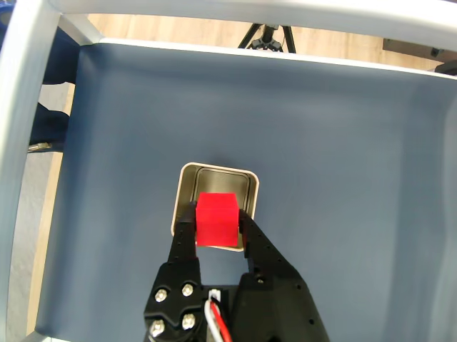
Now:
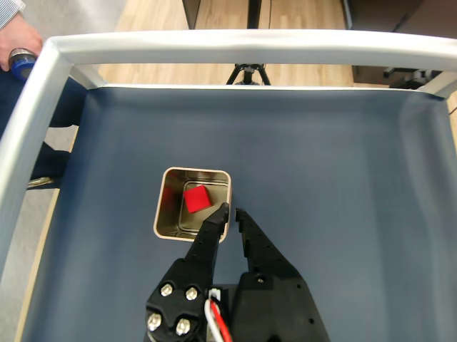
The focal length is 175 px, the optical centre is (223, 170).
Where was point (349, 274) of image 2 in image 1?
[359, 244]
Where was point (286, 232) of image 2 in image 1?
[302, 201]
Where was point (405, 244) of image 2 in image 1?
[422, 221]
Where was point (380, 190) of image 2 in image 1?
[412, 165]
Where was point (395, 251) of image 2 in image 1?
[409, 226]
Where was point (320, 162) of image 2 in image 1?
[353, 127]
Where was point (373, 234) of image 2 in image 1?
[392, 209]
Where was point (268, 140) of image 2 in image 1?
[297, 96]
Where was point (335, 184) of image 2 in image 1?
[364, 155]
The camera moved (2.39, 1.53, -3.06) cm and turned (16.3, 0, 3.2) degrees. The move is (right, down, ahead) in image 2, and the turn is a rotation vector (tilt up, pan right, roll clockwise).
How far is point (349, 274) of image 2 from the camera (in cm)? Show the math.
Match in image 1: (359, 244)
Lens distortion: small
With the camera's turn undone = (359, 244) rotated by (-16.3, 0, -3.2) degrees = (390, 303)
Parallax in x = 390 - 349 = 41 px
Pixels from centre = 390 - 223 = 167 px
Depth = (focal length * move right - pixels from centre * move ahead) / parallax = (175 * 2.39 - 167 * (-3.06)) / 41 = (418.25 - (-511.02)) / 41 = 929.27 / 41 = 22.7 cm
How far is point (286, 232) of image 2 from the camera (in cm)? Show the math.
Match in image 1: (302, 201)
Lens distortion: small
With the camera's turn undone = (302, 201) rotated by (-16.3, 0, -3.2) degrees = (313, 251)
Parallax in x = 313 - 286 = 27 px
Pixels from centre = 313 - 223 = 90 px
Depth = (focal length * move right - pixels from centre * move ahead) / parallax = (175 * 2.39 - 90 * (-3.06)) / 27 = (418.25 - (-275.4)) / 27 = 693.65 / 27 = 25.7 cm
